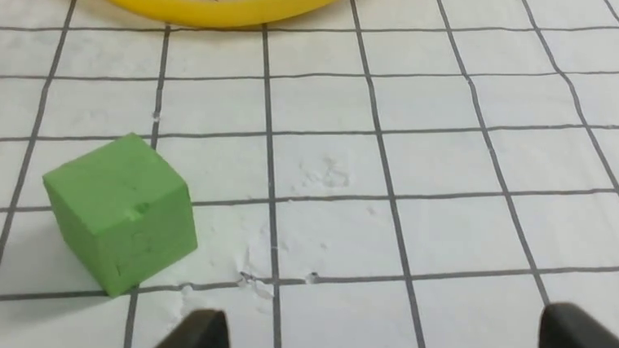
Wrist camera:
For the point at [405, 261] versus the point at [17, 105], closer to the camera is the point at [405, 261].
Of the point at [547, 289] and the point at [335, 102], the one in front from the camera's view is the point at [547, 289].
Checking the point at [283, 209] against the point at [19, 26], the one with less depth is the point at [283, 209].
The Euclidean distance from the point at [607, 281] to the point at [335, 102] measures 5 in.
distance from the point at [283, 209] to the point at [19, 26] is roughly 7 in
